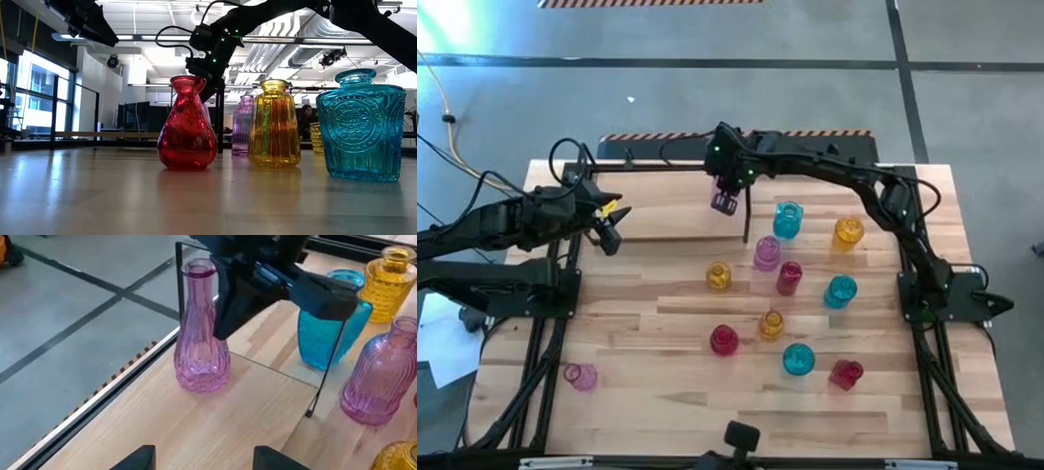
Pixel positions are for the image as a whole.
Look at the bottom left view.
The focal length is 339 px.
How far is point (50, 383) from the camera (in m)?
1.724
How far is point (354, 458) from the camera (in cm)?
38.5
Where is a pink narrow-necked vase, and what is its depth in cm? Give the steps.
Position in the image: (200, 335)
Opposite edges: (202, 258), (202, 391)
Size in pixels = 391 − 258 = 133 px
Actual size ≈ 15.0 cm
Depth = focal length × actual size ÷ size in pixels = 339 × 15.0 ÷ 133 = 38.2 cm
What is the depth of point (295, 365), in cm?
49.0
